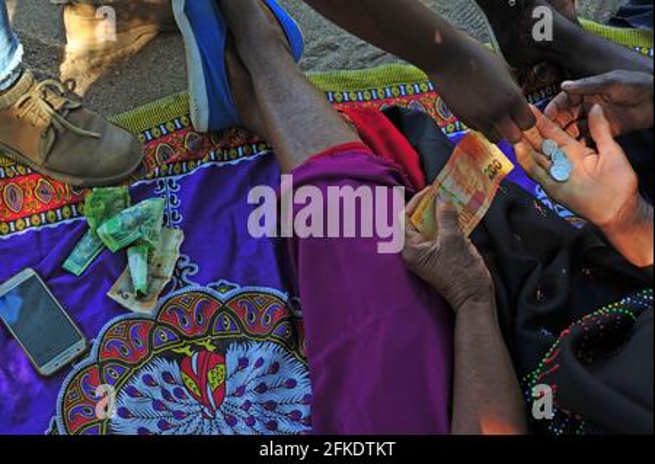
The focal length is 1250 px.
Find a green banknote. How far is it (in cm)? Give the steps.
Position in the image: (95, 218)
Endpoints: (73, 274), (115, 188)
Span in the image = sqrt((115 - 73)^2 + (274 - 188)^2) = 96 px
Physical span ≈ 11.5 cm
Depth = focal length * physical span / span in the image = 1250 * 11.5 / 96 = 149.7 cm
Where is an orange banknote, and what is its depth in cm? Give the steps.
Position in the image: (466, 185)
Endpoints: (424, 234), (497, 147)
Span in the image = sqrt((497 - 424)^2 + (234 - 147)^2) = 114 px
Physical span ≈ 12.0 cm
Depth = focal length * physical span / span in the image = 1250 * 12.0 / 114 = 131.6 cm
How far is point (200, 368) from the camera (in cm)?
141.9
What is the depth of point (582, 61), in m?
1.56
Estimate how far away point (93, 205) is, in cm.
150.1
